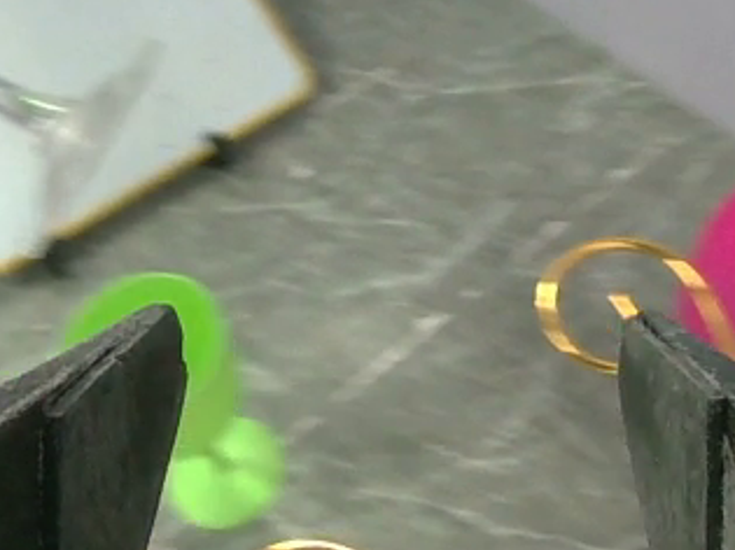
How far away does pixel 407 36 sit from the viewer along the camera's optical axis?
2.657 ft

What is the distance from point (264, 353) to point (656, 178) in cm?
32.0

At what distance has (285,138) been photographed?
0.760 meters

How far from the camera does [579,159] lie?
27.70 inches

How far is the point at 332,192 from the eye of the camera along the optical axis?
0.722m

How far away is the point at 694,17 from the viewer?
65.5cm

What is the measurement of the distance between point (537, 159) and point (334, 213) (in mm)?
164

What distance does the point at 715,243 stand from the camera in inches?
16.84

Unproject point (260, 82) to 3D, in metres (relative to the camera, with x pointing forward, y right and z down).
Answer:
(0.746, -0.087, -0.157)

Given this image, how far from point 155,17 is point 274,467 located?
373mm

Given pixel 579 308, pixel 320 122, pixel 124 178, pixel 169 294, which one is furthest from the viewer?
pixel 320 122

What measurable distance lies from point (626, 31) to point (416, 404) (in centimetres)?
35.7

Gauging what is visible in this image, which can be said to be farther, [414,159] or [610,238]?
[414,159]

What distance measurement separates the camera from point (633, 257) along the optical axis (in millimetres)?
648

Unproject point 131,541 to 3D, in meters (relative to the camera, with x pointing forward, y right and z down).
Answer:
(0.130, -0.032, 0.036)

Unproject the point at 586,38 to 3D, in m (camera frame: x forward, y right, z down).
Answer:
(0.776, 0.191, -0.206)

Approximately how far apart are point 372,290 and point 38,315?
0.813 feet

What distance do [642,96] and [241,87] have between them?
32.7cm

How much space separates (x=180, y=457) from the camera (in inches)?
19.91

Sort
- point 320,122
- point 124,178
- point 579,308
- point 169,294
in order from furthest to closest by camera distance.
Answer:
point 320,122 → point 124,178 → point 579,308 → point 169,294

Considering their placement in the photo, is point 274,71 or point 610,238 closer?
point 610,238

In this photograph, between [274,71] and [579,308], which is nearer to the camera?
[579,308]

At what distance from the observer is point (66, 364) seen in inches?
4.67
